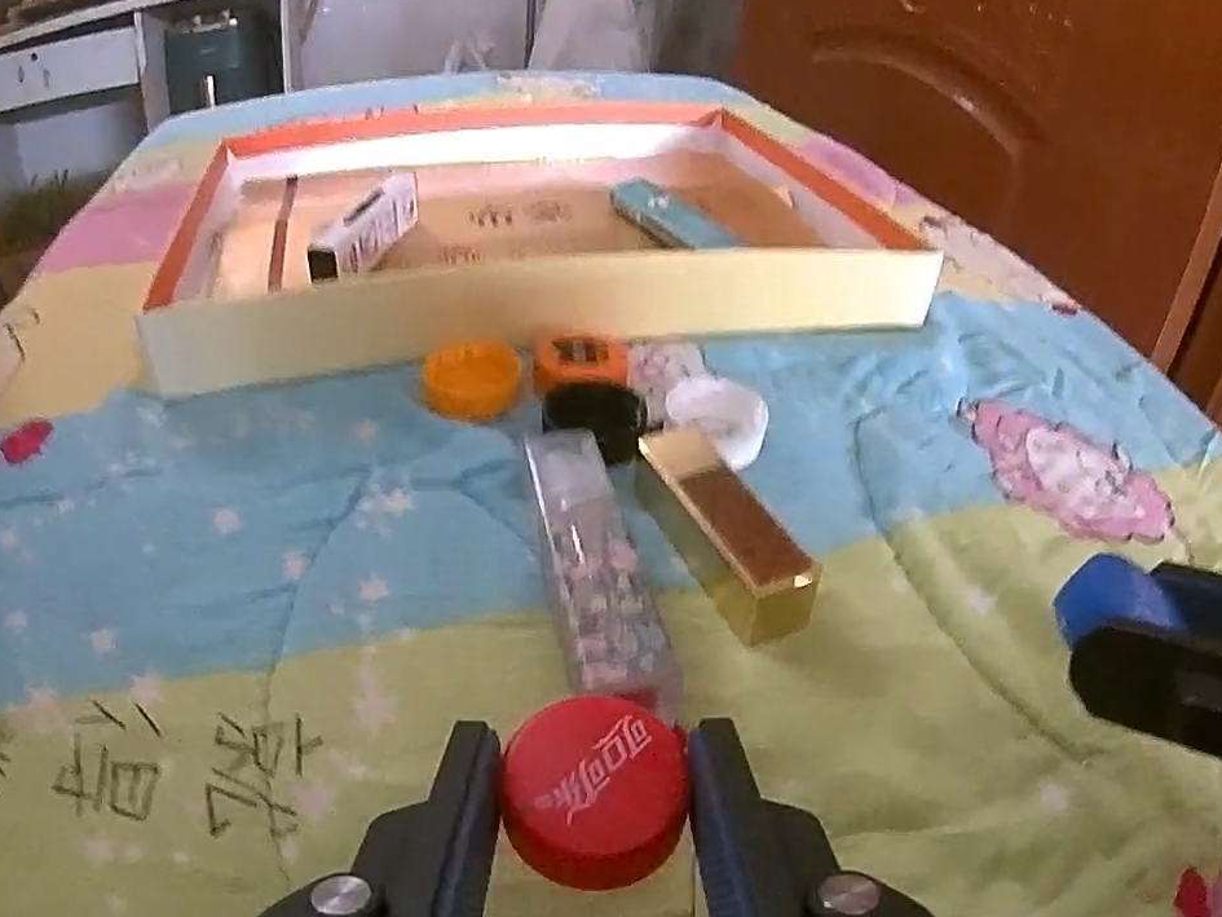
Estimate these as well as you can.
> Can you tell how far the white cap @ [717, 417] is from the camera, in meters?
0.229 m
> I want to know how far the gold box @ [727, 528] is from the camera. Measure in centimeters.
18.3 cm
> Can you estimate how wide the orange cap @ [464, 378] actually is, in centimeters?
3.1 cm
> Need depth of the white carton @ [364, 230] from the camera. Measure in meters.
0.285 m
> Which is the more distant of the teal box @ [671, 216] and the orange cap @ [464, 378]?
The teal box
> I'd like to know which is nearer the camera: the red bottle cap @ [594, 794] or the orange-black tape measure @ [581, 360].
The red bottle cap
